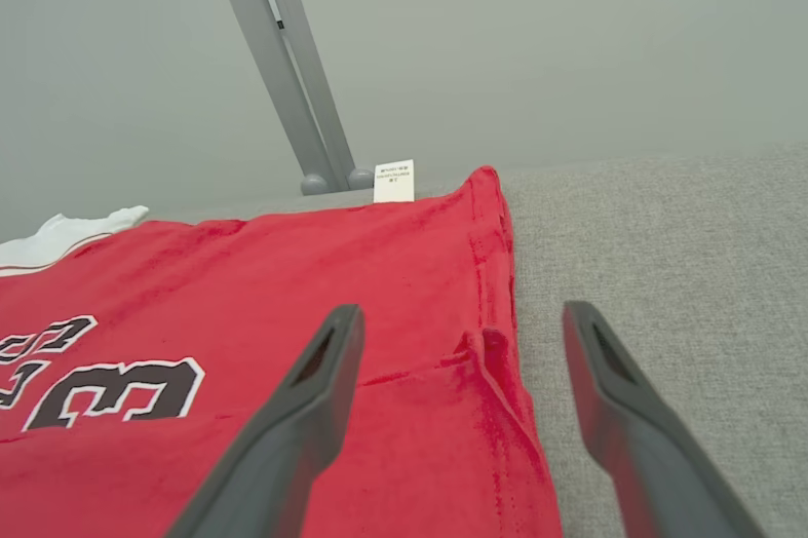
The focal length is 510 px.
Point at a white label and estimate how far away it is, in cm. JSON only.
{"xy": [395, 180], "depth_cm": 34.0}
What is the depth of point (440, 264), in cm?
26.1
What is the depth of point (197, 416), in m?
0.204
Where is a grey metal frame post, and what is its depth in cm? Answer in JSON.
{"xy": [281, 41], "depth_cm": 58.6}
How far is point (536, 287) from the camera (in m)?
0.239
